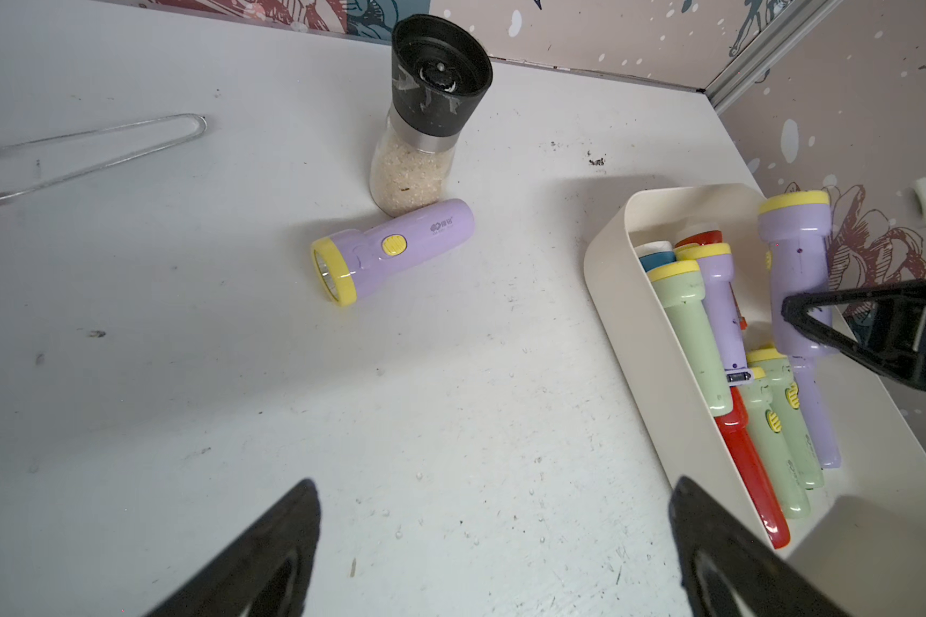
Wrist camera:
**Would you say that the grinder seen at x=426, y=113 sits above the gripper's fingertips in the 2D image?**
yes

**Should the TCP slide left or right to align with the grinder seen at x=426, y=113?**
left

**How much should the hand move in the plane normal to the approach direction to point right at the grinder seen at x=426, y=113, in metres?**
left 0.039 / up 0.078

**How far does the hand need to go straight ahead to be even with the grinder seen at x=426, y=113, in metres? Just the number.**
0.175

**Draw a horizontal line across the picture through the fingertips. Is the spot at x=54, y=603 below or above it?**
below

